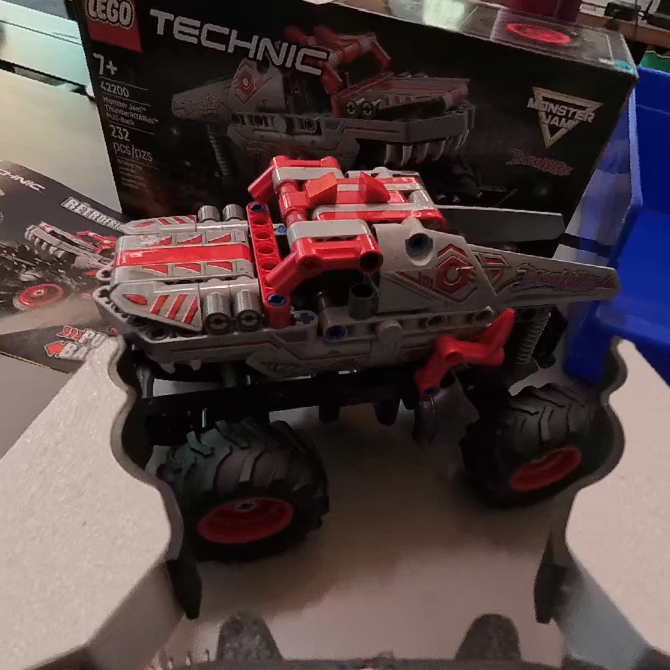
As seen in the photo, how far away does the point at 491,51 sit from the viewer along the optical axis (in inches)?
7.99

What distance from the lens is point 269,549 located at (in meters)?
0.175

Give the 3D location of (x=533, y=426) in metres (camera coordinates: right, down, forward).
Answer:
(0.072, 0.033, 0.167)

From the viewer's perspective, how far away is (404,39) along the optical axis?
0.696 ft

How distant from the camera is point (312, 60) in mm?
231

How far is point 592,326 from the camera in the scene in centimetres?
21.9

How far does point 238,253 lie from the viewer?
0.494 feet

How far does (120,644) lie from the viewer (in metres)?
0.062

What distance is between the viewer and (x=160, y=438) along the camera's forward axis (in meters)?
0.164

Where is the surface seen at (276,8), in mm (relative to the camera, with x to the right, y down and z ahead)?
(-24, -142, 224)

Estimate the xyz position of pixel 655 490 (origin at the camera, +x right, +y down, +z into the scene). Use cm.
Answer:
(5.2, 2.5, 7.3)

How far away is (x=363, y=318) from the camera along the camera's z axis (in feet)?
0.468
